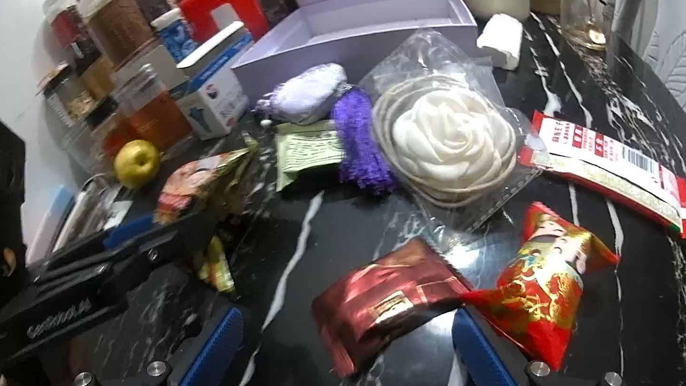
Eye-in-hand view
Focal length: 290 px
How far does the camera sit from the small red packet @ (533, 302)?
approximately 84 mm
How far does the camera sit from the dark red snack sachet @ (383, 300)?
approximately 119 mm
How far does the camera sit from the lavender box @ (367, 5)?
approximately 330 mm
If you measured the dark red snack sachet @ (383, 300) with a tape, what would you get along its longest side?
approximately 66 mm
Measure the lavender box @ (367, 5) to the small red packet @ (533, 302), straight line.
approximately 422 mm
